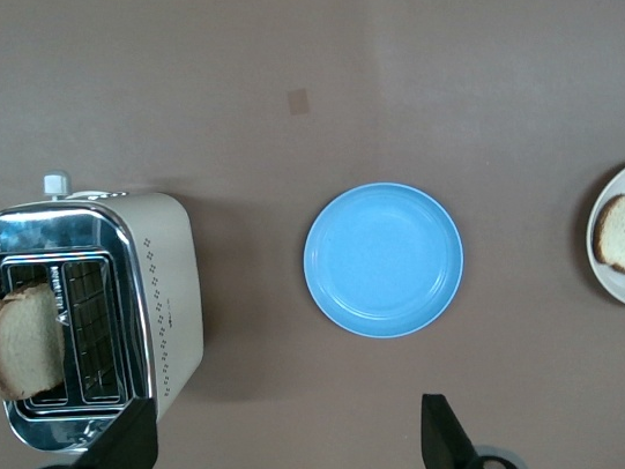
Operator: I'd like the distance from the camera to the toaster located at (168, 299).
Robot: 476 mm.
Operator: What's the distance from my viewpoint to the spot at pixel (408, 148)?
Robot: 561 mm.
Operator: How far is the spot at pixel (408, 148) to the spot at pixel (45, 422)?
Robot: 497 mm.
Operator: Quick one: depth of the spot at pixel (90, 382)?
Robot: 444 mm.
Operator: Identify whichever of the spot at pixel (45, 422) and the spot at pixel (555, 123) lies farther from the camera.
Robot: The spot at pixel (555, 123).
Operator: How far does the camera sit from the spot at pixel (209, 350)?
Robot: 614 mm.
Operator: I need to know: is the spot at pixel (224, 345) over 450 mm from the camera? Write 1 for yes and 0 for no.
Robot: 1
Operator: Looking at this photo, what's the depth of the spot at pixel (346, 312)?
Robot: 584 mm.
